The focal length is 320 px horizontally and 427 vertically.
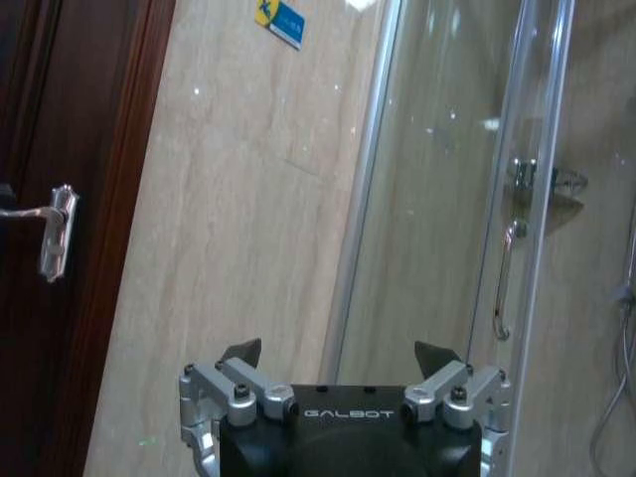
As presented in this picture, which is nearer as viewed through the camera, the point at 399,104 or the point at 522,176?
the point at 522,176

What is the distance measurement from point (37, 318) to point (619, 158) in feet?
5.501

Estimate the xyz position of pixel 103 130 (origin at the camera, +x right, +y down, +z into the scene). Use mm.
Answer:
(-459, -176, 679)

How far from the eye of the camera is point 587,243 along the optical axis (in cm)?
112.9

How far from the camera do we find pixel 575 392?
1082mm

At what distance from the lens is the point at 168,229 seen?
67.1 cm

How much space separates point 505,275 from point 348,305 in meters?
0.408

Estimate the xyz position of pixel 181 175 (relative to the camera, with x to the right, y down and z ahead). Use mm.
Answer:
(-294, -105, 678)

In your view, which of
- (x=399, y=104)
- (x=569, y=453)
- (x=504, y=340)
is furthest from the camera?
(x=569, y=453)

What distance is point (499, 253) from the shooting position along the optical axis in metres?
0.552

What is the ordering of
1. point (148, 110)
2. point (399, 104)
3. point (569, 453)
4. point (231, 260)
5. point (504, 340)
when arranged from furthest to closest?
point (569, 453) > point (399, 104) > point (231, 260) > point (148, 110) > point (504, 340)

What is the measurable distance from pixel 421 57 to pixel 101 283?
0.830m

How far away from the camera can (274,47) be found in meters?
0.758

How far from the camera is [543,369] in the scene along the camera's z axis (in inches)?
46.12

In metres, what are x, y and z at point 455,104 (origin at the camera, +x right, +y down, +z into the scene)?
(0.298, -0.229, 0.718)

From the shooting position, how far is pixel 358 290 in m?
0.852

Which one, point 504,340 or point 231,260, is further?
point 231,260

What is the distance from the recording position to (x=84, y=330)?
0.601 m

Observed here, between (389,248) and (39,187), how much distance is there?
0.751 m

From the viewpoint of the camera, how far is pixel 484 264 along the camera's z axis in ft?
1.888

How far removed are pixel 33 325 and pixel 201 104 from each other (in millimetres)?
476

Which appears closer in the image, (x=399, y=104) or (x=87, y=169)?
(x=87, y=169)

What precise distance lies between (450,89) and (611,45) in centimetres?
90.1
